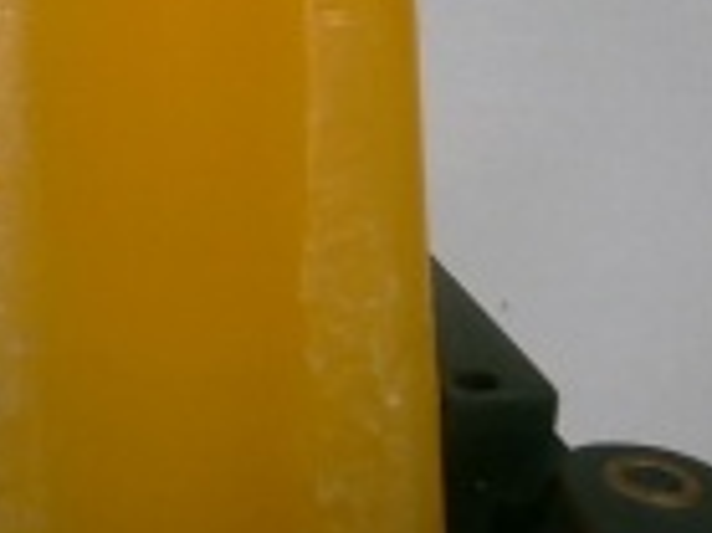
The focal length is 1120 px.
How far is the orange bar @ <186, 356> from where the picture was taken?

It's roughly 7.3 centimetres from the lens.

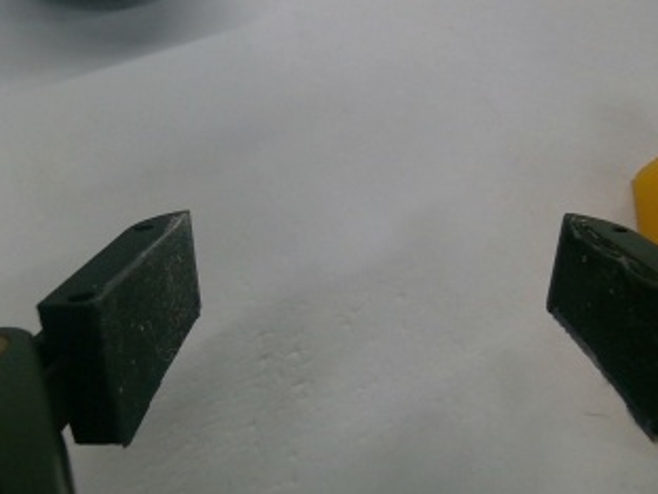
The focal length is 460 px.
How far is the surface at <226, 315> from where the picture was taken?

It's roughly 13.6 centimetres from the lens.

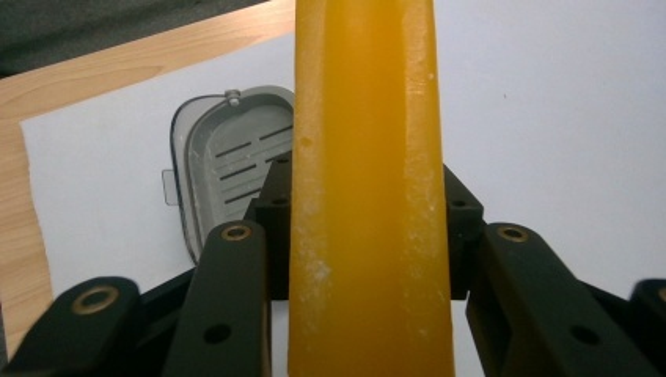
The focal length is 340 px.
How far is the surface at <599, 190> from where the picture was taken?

It's roughly 25.4 centimetres from the lens.

